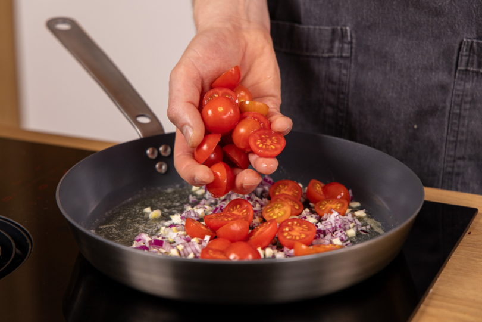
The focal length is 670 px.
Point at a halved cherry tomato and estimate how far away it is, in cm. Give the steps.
Location: (220, 219)
Edges: (204, 222), (241, 216)
Span in pixels = sqrt((241 - 204)^2 + (222 - 216)^2) = 37 px
Actual span: about 2.8 cm
Depth = focal length * actual span / span in pixels = 670 * 2.8 / 37 = 50.7 cm
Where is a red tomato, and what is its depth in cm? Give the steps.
Location: (296, 232)
Edges: (278, 234), (316, 230)
Span in pixels = sqrt((316 - 278)^2 + (234 - 230)^2) = 38 px
Actual span: about 2.8 cm
Depth = focal length * actual span / span in pixels = 670 * 2.8 / 38 = 49.4 cm
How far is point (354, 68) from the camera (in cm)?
67.3
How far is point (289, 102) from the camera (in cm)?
72.4
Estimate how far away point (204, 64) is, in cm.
57.9
